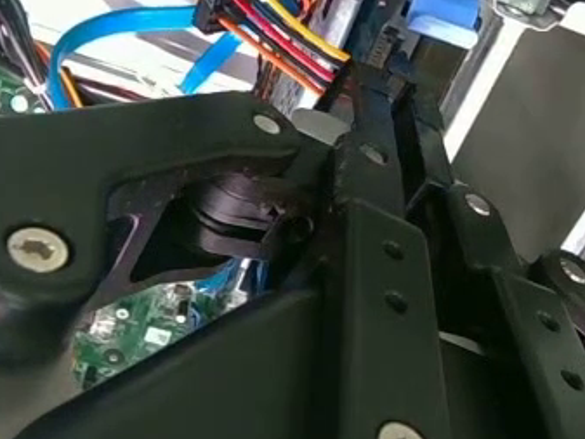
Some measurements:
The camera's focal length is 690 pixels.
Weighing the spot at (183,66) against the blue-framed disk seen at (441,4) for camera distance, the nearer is the blue-framed disk seen at (441,4).
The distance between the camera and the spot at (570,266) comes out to 0.12m.
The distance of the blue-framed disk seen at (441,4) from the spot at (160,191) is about 0.09m.
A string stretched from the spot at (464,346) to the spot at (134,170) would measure 0.05m.
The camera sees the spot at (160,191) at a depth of 0.09m.
